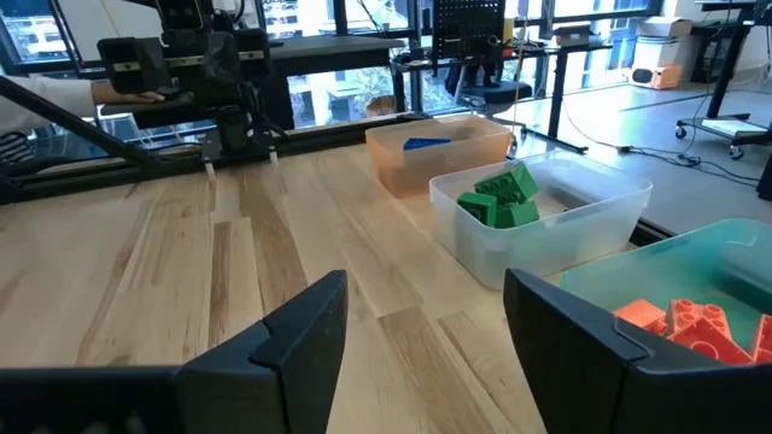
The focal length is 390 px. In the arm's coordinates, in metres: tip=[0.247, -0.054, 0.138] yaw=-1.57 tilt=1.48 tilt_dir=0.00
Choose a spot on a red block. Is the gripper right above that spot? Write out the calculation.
Red block: at (697, 336)
Where the gripper would land: below the image
Error right in the image ≈ 0.181 m
Error up in the image ≈ 0.103 m
Image right, in the arm's axes = (cos(yaw), sin(yaw)) = (cos(-1.57), sin(-1.57)) = (0.001, -1.000)
Image up, in the arm's axes = (-sin(yaw), cos(yaw)) = (1.000, 0.001)
Move = error right * image right + error up * image up = 0.181 * (0.001, -1.000) + 0.103 * (1.000, 0.001) = (0.103, -0.181) m
Goal = tip + move = (0.247, -0.054) + (0.103, -0.181) = (0.350, -0.235) m
Distance to move = sqrt(0.103^2 + (-0.181)^2) = 0.208 m
Lined up (within 0.02 m)? 0.208 >= 0.02, so no
